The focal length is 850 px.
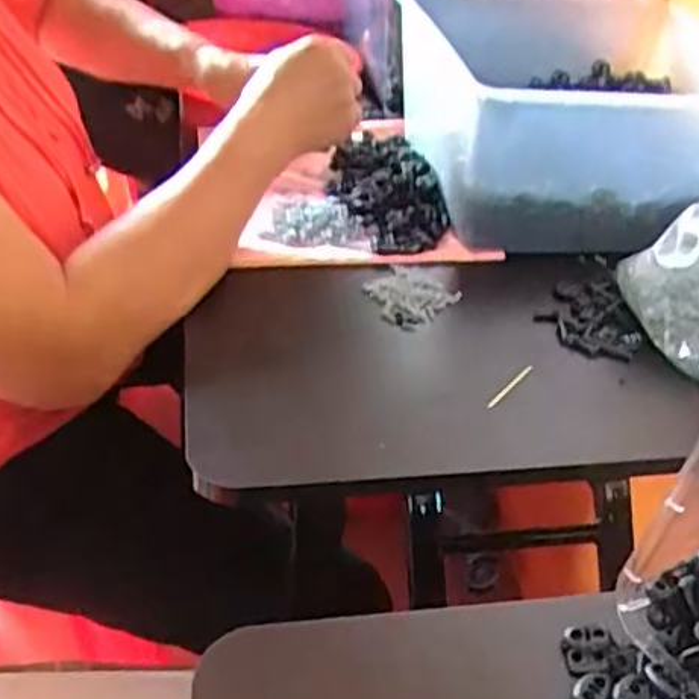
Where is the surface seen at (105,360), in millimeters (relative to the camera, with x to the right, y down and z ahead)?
(-168, 8, 588)

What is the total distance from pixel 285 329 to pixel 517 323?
175mm

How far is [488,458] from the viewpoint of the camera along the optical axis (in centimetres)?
49.7

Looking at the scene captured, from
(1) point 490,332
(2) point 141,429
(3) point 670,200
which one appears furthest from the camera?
(2) point 141,429

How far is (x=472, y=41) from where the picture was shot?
831 millimetres

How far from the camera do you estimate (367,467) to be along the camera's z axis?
18.95 inches

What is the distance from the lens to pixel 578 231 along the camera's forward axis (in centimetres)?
70.5

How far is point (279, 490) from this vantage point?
0.484 m

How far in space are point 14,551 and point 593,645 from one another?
2.242 ft

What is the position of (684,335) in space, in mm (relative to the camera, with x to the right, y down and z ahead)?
(235, -10, 589)

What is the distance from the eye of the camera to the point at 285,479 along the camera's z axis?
48.3cm

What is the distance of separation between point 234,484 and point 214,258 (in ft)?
0.662

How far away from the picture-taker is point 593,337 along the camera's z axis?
62.4 cm

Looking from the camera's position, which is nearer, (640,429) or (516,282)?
(640,429)

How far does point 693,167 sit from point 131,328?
477 mm

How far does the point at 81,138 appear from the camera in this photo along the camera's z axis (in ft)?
2.510

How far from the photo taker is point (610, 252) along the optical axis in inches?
28.62

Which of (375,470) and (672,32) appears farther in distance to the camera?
(672,32)

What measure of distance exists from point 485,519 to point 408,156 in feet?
1.129

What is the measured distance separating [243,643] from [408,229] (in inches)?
16.62

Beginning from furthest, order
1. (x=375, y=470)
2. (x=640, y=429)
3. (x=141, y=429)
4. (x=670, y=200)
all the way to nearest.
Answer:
(x=141, y=429) → (x=670, y=200) → (x=640, y=429) → (x=375, y=470)

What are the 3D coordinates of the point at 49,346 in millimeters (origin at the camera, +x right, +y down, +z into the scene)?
(-202, -2, 576)

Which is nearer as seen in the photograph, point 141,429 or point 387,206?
point 387,206
